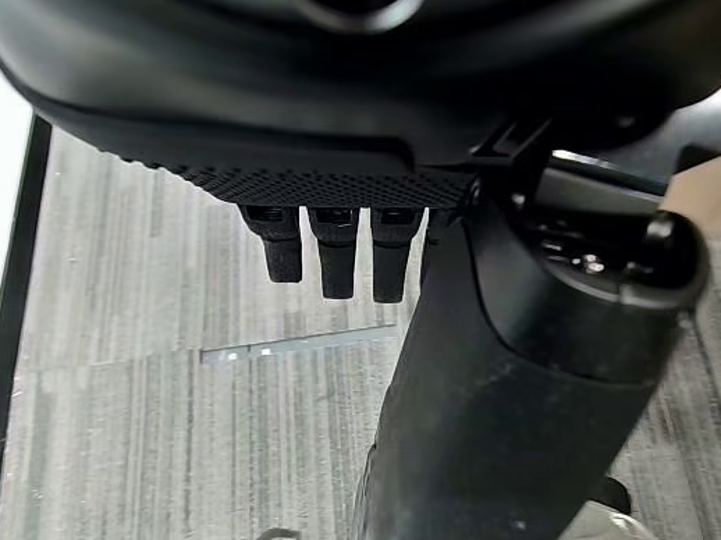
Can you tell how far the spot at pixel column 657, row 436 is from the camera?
Close to 19.5 inches.
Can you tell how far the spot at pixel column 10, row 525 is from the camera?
Close to 21.7 inches.
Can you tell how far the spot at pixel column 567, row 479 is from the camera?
Close to 2.7 inches.
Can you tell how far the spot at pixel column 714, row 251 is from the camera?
Close to 22.2 inches.
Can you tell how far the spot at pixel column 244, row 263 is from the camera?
Close to 26.0 inches.
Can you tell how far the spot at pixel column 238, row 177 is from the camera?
Close to 2.9 inches.
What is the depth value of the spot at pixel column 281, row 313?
Around 24.6 inches.
